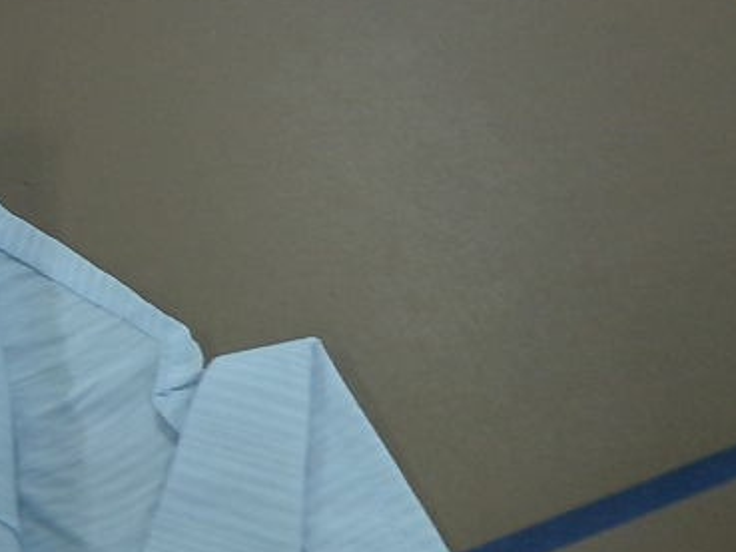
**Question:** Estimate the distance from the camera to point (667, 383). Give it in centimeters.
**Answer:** The camera sees point (667, 383) at a depth of 32.0 cm.

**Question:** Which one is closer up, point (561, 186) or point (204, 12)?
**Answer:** The nearer to the camera, of point (561, 186) and point (204, 12), is point (561, 186).

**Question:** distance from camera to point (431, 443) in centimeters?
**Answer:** Point (431, 443) has a depth from the camera of 31.3 cm.

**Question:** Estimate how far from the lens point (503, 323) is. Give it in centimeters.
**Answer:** In camera coordinates, point (503, 323) has a depth of 33.4 cm.

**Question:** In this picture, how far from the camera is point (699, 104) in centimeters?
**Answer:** Point (699, 104) appears at a camera distance of 38.1 cm.

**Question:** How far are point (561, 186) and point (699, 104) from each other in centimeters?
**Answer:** Straight-line distance, point (561, 186) to point (699, 104): 6.9 cm.

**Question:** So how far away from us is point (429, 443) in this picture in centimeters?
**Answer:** The distance between the camera and point (429, 443) comes out to 31.3 cm.

